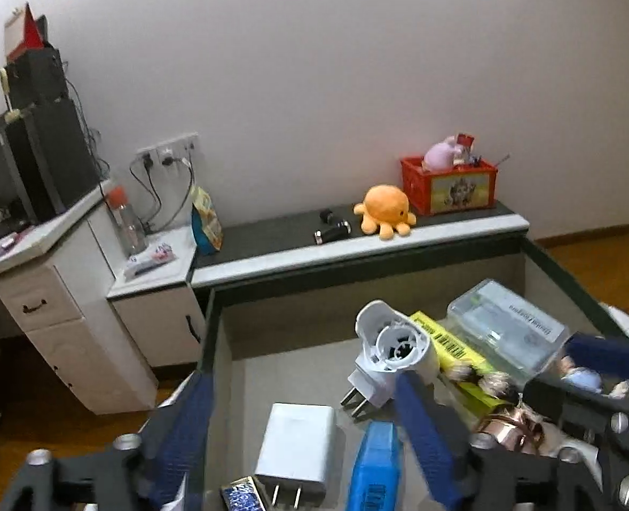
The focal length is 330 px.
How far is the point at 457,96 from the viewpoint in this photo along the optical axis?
1129 mm

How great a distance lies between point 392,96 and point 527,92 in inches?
27.29

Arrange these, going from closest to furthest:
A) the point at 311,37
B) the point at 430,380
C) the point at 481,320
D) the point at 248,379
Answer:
the point at 430,380
the point at 481,320
the point at 248,379
the point at 311,37

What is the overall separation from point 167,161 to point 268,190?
40.0 cm

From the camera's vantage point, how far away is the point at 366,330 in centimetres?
20.1

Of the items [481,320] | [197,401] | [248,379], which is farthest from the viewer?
[248,379]

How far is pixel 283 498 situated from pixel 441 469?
12.5 cm

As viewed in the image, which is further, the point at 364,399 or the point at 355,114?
the point at 355,114

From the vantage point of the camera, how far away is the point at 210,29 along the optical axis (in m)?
0.896

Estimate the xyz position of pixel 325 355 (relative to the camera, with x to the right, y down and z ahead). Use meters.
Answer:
(0.009, 0.077, 0.245)

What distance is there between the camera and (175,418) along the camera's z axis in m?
0.078

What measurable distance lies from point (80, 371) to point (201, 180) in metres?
0.814

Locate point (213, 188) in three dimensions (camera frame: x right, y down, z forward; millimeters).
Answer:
(-375, -257, 1185)

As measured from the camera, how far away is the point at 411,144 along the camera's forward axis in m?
1.210

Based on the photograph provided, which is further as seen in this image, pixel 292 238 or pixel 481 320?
pixel 292 238

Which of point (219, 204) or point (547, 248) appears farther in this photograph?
point (547, 248)

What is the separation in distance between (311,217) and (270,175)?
0.714ft

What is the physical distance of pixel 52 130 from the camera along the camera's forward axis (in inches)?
29.18

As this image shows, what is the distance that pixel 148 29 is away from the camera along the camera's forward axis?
0.846 m

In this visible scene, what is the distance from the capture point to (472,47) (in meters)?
1.026

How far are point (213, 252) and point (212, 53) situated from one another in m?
0.707

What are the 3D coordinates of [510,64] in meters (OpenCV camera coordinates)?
(0.846, -0.851, 1.064)

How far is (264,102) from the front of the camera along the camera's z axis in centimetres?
106.2
